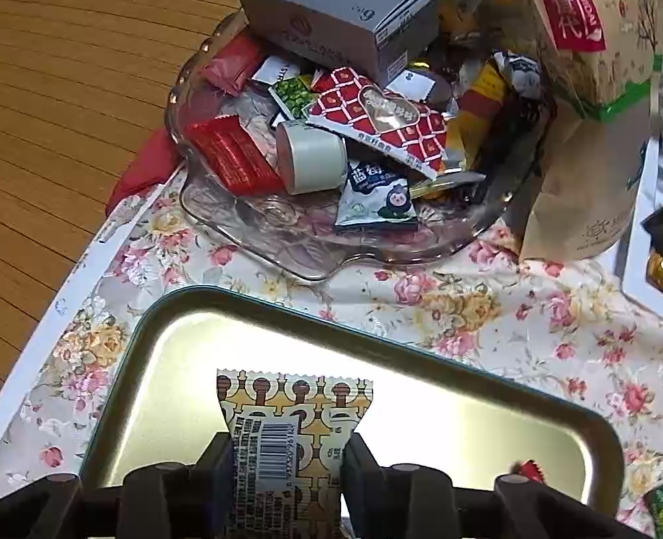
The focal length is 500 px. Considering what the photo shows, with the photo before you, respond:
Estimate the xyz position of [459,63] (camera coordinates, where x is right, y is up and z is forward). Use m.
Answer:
(0.109, 0.175, 0.385)

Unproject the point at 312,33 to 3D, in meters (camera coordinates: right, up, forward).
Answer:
(-0.010, 0.159, 0.307)

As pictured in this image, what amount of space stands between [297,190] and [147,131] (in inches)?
19.97

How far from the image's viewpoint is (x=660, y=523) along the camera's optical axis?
257mm

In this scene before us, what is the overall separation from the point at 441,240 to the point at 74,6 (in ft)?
3.166

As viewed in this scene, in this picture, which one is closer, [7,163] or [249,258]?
[249,258]

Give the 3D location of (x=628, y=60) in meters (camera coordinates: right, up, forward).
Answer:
(0.171, 0.124, 0.231)

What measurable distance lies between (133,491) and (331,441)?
0.203 feet

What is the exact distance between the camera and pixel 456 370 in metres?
0.271

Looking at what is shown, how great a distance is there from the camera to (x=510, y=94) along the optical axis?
36.2cm

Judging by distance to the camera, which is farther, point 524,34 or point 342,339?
point 524,34

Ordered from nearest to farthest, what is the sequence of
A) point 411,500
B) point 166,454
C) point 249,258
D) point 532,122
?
1. point 411,500
2. point 166,454
3. point 249,258
4. point 532,122

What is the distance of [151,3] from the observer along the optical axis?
84.1 cm

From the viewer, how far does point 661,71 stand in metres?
0.290

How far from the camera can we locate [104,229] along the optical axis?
0.314m

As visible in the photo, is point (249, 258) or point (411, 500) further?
point (249, 258)

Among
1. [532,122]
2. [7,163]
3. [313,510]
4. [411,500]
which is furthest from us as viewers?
[7,163]

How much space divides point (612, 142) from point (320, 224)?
7.51 inches

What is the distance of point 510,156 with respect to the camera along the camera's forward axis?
33.6 cm

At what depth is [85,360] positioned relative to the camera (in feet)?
0.855

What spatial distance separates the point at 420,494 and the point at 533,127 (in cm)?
32.2

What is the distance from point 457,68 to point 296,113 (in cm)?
15.3

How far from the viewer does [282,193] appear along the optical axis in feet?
1.018
